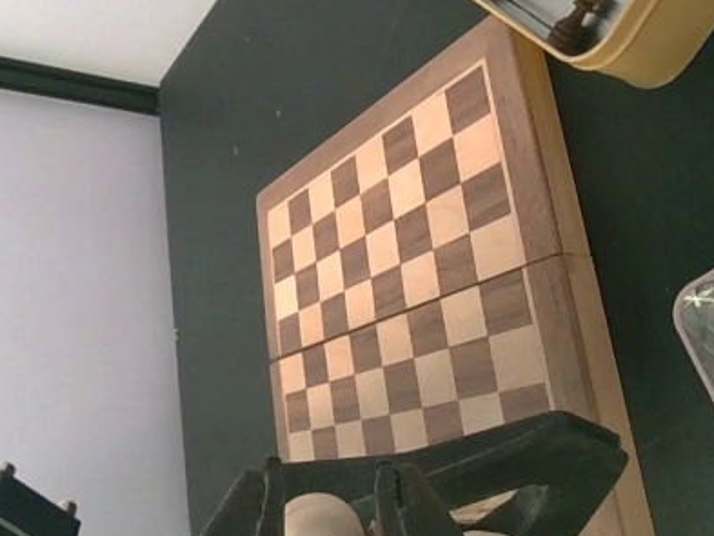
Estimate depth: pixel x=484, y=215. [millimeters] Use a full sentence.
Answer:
Looking through the camera, pixel x=484, y=215 is about 391 millimeters away.
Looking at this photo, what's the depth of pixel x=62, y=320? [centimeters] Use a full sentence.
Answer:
Looking through the camera, pixel x=62, y=320 is about 80.5 centimeters away.
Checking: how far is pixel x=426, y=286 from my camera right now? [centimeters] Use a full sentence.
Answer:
Seen from the camera, pixel x=426, y=286 lies at a depth of 42.4 centimeters.
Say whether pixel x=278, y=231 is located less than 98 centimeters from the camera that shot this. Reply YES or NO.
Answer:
YES
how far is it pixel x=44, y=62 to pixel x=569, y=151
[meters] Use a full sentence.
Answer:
As the crow flies, pixel x=44, y=62 to pixel x=569, y=151 is 0.721 meters.
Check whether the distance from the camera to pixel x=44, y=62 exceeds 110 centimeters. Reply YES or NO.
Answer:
NO
